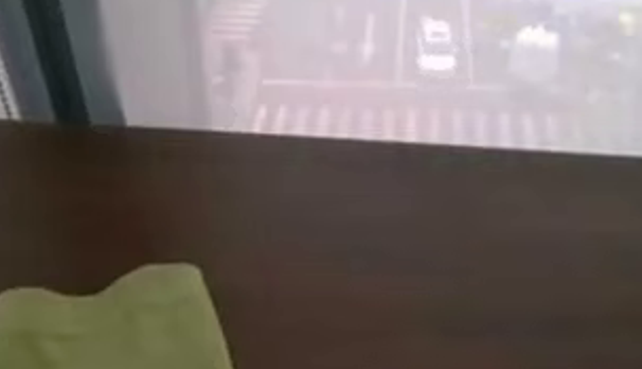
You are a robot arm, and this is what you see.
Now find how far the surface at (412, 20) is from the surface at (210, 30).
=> 152 mm
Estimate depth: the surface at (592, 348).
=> 264 mm
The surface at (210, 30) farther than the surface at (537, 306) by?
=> 269 mm
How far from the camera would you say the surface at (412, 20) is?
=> 536 mm
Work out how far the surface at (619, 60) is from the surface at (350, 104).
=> 193 mm
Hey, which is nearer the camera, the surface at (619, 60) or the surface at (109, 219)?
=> the surface at (109, 219)
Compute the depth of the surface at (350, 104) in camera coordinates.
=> 579 mm
